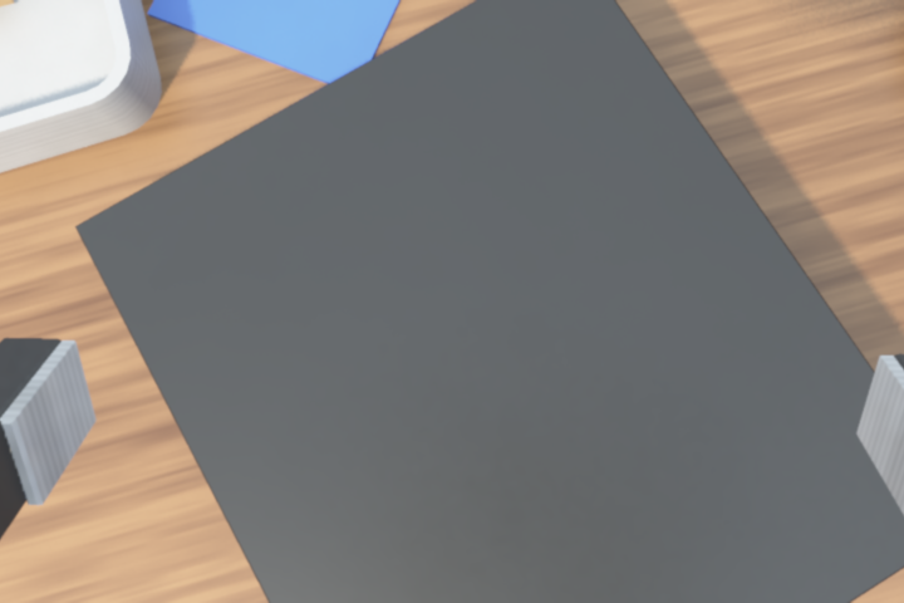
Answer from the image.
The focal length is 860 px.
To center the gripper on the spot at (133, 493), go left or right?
Left
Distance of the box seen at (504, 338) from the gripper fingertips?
182 millimeters
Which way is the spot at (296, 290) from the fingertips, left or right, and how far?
Left by 65 millimeters
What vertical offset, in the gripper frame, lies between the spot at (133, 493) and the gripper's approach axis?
Down by 155 millimeters
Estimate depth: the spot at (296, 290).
300 millimeters
